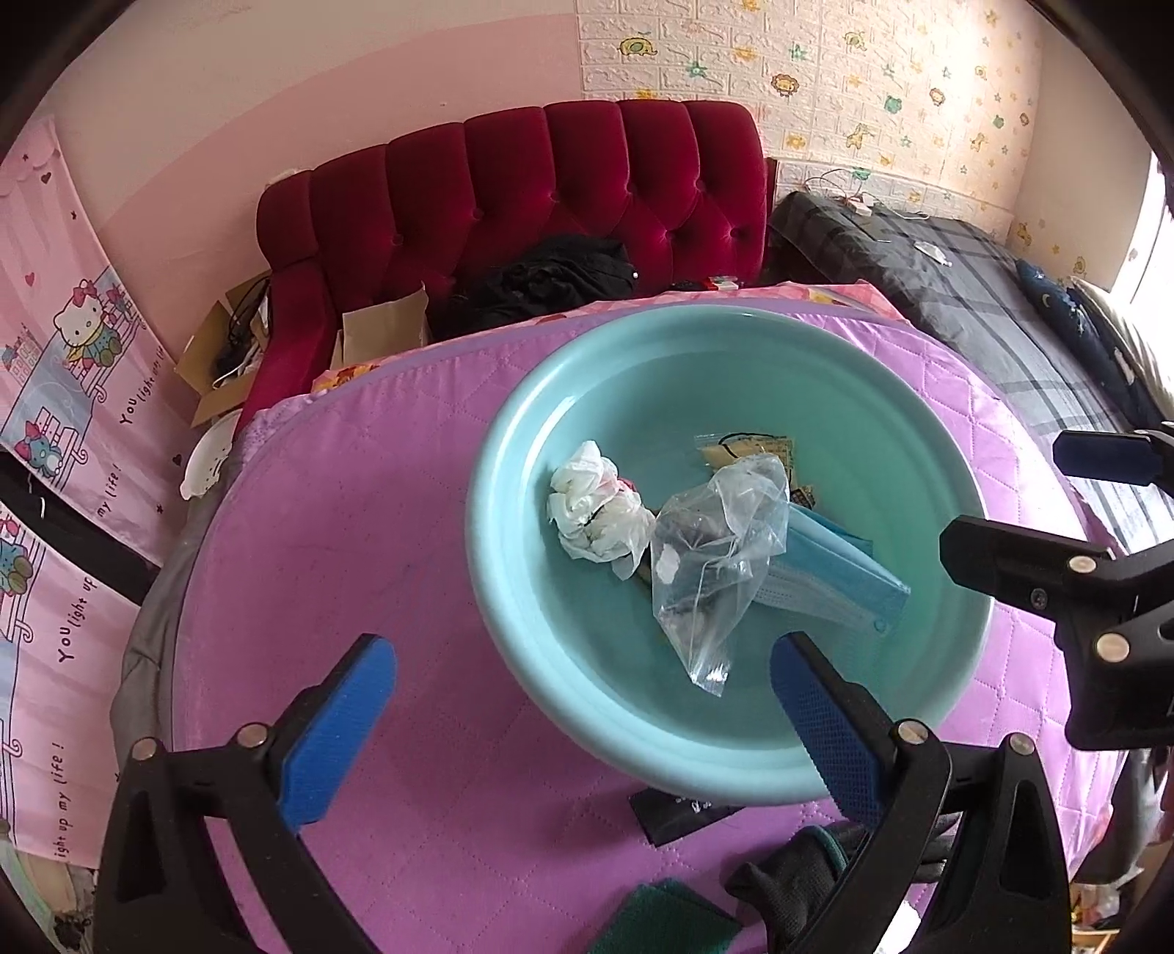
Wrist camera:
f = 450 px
gripper aperture needed for the white plastic bag near (715, 534), in centimetres? A rough figure will do.
=> 6
What's the z-distance of the white plastic bag near (715, 534) from the camera, in centimetres? A rough figure will do.
=> 19
What is the length of the white plastic bag near (715, 534) at its widest or tallest, whichever is longer, in centimetres? A rough figure will do.
=> 10
camera to the blue face mask near (825, 574) distance pls
(in centimetres) A rough figure will do.
=> 21
